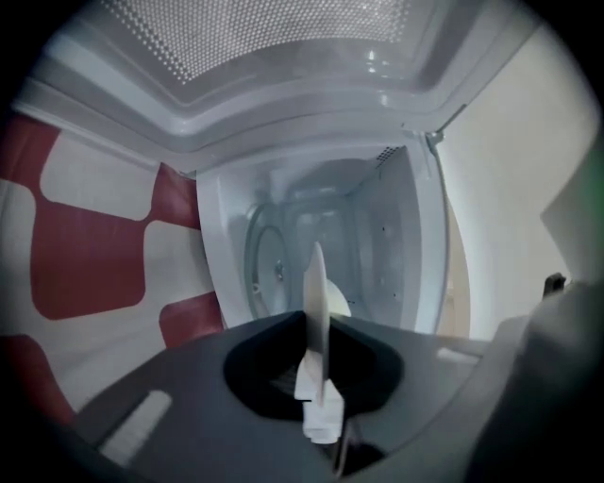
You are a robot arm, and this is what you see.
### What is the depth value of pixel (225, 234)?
5.1 inches.

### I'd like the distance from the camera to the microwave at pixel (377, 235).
10.0 inches.

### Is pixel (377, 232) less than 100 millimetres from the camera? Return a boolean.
False

